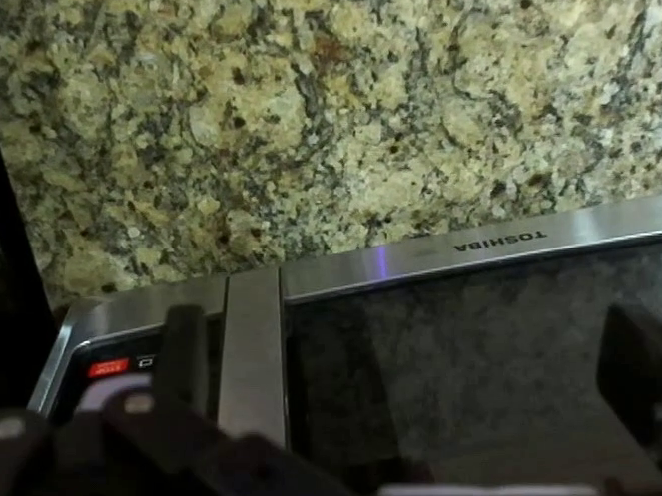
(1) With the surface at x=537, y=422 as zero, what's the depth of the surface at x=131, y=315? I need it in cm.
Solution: 10.5
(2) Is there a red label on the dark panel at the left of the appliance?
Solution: Yes, there is a small red label on the dark panel.
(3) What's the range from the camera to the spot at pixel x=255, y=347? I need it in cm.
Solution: 29.5
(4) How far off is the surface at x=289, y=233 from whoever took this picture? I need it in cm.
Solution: 45.4
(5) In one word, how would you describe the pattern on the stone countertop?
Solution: Speckled
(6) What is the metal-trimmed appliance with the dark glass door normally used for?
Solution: Heating or cooking food
